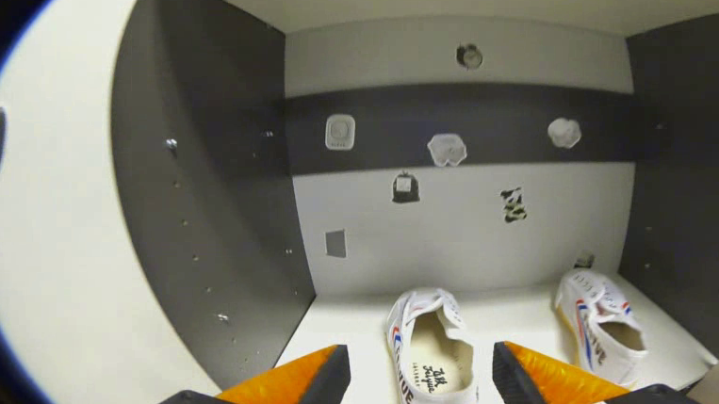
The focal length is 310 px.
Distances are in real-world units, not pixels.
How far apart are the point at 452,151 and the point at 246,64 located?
265 millimetres

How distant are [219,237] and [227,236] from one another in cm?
1.3

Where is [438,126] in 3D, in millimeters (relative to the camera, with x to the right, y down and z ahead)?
(93, -105, 345)

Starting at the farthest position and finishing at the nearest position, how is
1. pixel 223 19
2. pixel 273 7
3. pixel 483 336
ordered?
pixel 483 336 → pixel 273 7 → pixel 223 19

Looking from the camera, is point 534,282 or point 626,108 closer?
point 626,108

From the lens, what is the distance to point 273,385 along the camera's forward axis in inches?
3.86

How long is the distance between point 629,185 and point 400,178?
0.35m

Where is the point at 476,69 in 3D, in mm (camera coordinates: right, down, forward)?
(135, -187, 315)

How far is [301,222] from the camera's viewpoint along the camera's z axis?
0.41 metres

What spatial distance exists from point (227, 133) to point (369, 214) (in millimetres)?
217

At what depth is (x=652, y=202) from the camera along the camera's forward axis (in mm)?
257

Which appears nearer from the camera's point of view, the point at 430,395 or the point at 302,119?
the point at 430,395

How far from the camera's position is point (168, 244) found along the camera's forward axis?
17.7 centimetres

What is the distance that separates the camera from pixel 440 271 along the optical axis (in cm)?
40.6

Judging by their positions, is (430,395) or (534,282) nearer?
(430,395)

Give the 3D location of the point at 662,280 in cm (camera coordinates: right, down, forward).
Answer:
(37.8, 11.6, 22.3)

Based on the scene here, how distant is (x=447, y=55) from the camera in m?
0.32

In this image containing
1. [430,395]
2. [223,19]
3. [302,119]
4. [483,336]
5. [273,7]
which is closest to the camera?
[430,395]

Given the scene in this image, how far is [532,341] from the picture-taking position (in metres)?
0.27

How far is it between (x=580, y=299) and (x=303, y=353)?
0.33m

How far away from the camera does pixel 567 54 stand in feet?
0.92

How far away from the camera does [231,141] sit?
0.843ft

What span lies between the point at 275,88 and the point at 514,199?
343mm
